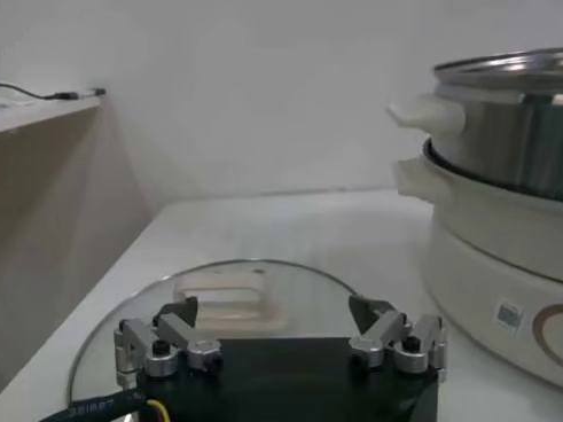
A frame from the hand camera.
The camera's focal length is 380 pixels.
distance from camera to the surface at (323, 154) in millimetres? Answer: 675mm.
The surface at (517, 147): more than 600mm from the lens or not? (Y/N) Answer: N.
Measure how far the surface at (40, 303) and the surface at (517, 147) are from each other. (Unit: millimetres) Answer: 925mm.
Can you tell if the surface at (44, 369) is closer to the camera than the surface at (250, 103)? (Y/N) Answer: Y.
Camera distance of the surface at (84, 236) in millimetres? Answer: 747mm.
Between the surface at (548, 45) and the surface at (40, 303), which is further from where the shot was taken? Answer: The surface at (40, 303).
